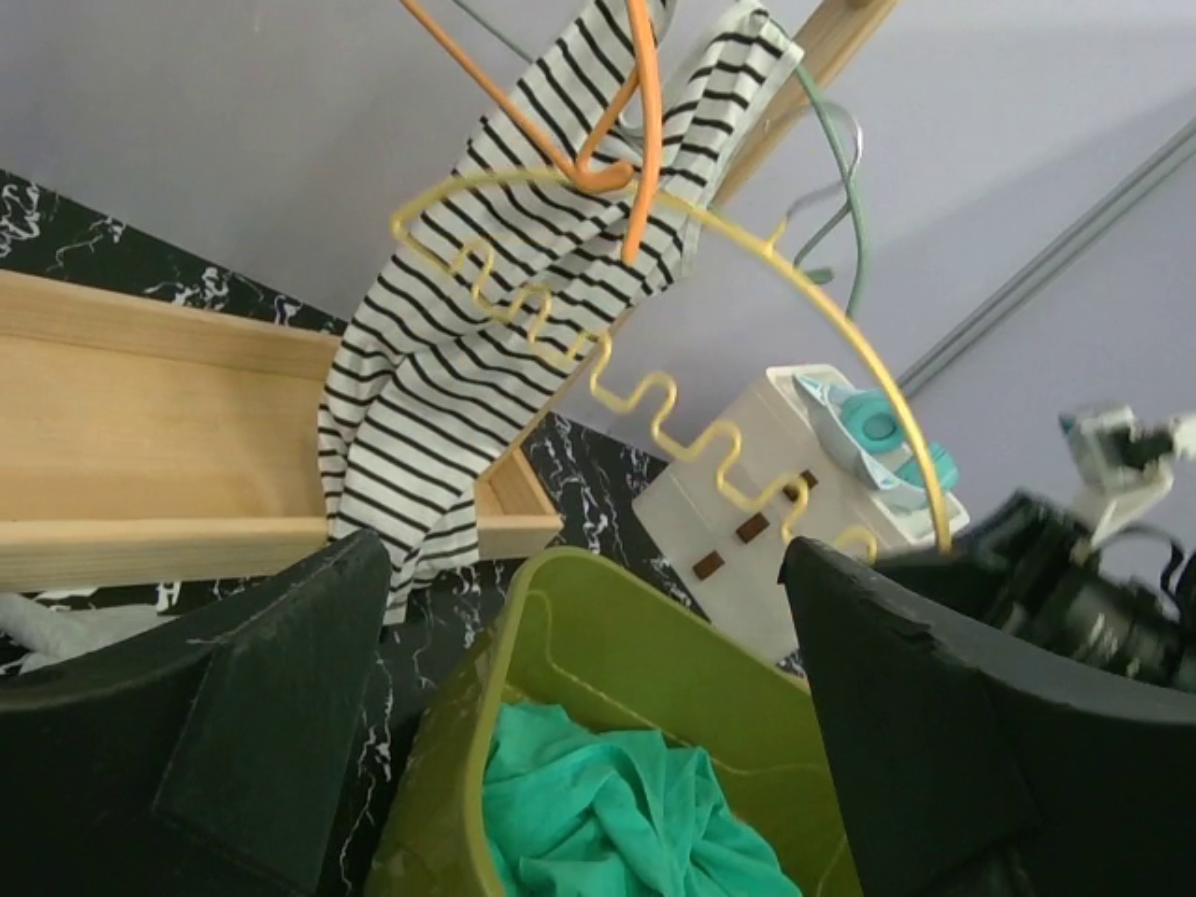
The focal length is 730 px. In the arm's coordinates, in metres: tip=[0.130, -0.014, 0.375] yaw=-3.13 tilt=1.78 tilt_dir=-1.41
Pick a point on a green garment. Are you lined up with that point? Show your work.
Green garment: at (612, 813)
Spot straight below the gripper: below the image
Error right in the image ~ 0.207 m
Error up in the image ~ 0.127 m
Image right, in the arm's axes = (cos(yaw), sin(yaw)) = (cos(-3.13), sin(-3.13)) = (-1.000, -0.012)
Image up, in the arm's axes = (-sin(yaw), cos(yaw)) = (0.012, -1.000)
Move = error right * image right + error up * image up = 0.207 * (-1.000, -0.012) + 0.127 * (0.012, -1.000) = (-0.205, -0.129) m
Target = tip + move = (0.130, -0.014) + (-0.205, -0.129) = (-0.075, -0.143) m
Distance to move = sqrt((-0.205)**2 + (-0.129)**2) = 0.242 m
Lined up (within 0.02 m)? 0.242 >= 0.02, so no
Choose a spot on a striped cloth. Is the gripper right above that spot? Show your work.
Striped cloth: at (434, 387)
Spot straight below the gripper: below the image
Error right in the image ~ 0.003 m
Error up in the image ~ 0.357 m
Image right, in the arm's axes = (cos(yaw), sin(yaw)) = (cos(-3.13), sin(-3.13)) = (-1.000, -0.012)
Image up, in the arm's axes = (-sin(yaw), cos(yaw)) = (0.012, -1.000)
Move = error right * image right + error up * image up = 0.003 * (-1.000, -0.012) + 0.357 * (0.012, -1.000) = (0.001, -0.357) m
Target = tip + move = (0.130, -0.014) + (0.001, -0.357) = (0.131, -0.371) m
Distance to move = sqrt(0.001**2 + (-0.357)**2) = 0.357 m
Lined up (within 0.02 m)? 0.357 >= 0.02, so no
